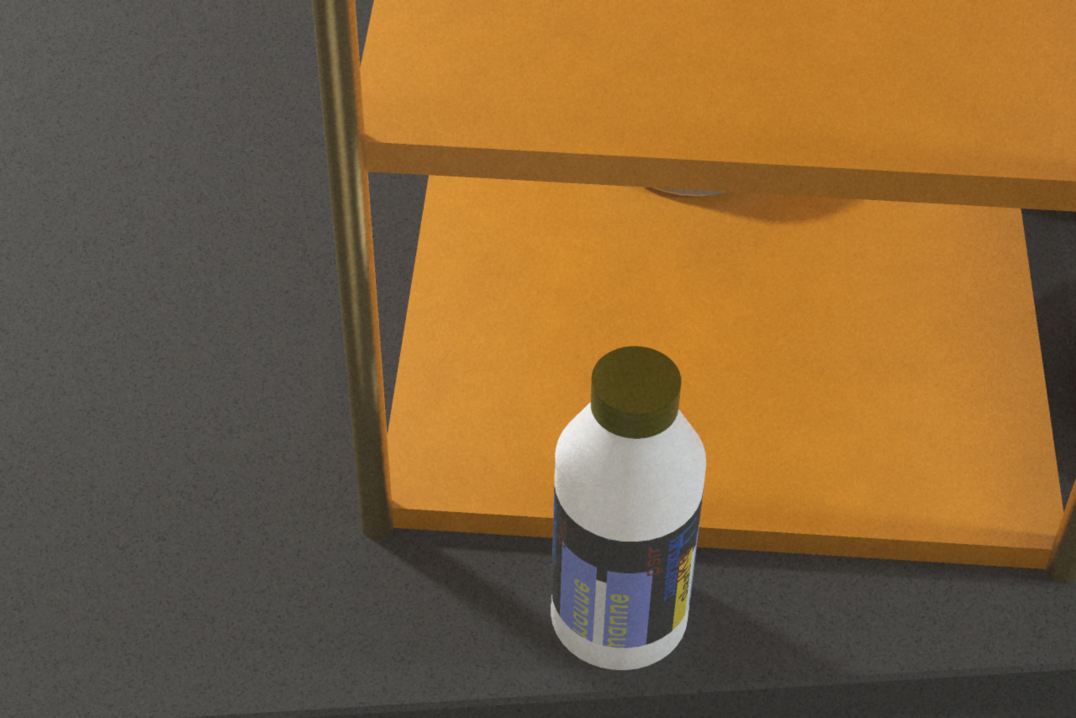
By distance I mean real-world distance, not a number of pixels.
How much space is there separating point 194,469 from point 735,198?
0.902 feet

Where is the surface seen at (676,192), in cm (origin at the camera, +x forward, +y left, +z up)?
(87.5, -6.3, 7.6)

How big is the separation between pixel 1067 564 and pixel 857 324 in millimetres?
143

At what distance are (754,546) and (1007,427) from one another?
12.0 centimetres

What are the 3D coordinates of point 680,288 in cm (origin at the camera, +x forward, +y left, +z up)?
(84.2, -6.2, 3.1)

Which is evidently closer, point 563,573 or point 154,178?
point 563,573

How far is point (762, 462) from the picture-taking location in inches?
30.61

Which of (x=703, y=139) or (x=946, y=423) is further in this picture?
(x=946, y=423)

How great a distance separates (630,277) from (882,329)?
0.364ft

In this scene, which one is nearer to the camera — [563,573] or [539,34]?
[539,34]

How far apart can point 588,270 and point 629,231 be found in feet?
0.101

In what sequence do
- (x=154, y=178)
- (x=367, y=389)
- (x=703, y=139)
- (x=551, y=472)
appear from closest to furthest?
1. (x=703, y=139)
2. (x=367, y=389)
3. (x=551, y=472)
4. (x=154, y=178)

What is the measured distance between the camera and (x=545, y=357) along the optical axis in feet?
2.672

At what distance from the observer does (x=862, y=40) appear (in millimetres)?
655

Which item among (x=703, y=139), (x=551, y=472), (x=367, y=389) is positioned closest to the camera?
(x=703, y=139)

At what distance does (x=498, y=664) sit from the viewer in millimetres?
727

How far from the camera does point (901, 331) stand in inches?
32.54

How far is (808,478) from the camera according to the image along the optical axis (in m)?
0.772

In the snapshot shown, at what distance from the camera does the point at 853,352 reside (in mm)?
818

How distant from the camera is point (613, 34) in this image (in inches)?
25.81

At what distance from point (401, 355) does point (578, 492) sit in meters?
0.176

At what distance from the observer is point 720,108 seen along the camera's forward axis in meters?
0.631

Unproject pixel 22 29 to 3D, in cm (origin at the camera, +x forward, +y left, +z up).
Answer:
(97.8, 26.1, 16.7)
